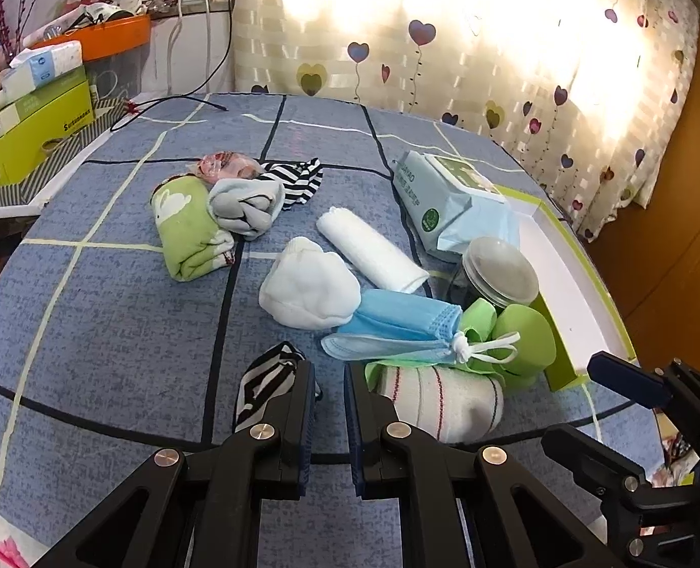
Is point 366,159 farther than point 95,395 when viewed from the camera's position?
Yes

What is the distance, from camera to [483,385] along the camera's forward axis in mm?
164

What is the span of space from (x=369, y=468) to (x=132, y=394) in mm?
168

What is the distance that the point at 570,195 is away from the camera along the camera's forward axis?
0.852 meters

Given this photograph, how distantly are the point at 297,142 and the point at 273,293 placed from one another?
11.75 inches

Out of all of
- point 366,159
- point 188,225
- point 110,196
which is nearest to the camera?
point 188,225

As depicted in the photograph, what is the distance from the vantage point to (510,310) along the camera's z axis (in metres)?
0.195

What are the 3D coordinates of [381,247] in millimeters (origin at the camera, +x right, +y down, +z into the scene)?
(27, -31, 261)

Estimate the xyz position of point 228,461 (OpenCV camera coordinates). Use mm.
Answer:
(-29, 44, 63)

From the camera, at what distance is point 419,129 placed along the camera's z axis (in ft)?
1.813

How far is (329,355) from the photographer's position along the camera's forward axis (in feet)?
0.687

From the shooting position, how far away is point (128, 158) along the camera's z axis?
0.314 metres

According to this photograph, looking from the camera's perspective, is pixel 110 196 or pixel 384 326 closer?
pixel 384 326

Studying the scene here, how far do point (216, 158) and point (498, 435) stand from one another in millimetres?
336

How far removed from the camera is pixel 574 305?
0.314m

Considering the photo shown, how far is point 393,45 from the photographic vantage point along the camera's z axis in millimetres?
539

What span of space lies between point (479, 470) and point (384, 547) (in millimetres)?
125

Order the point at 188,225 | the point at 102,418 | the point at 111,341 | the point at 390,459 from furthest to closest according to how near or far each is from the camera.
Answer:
the point at 188,225, the point at 111,341, the point at 102,418, the point at 390,459

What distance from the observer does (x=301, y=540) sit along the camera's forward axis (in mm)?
125

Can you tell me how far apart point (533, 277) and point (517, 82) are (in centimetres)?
66.4

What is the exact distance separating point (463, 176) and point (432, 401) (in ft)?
0.737

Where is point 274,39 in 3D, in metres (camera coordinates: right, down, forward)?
(-0.142, -0.504, 0.479)

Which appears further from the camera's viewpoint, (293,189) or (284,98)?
(284,98)
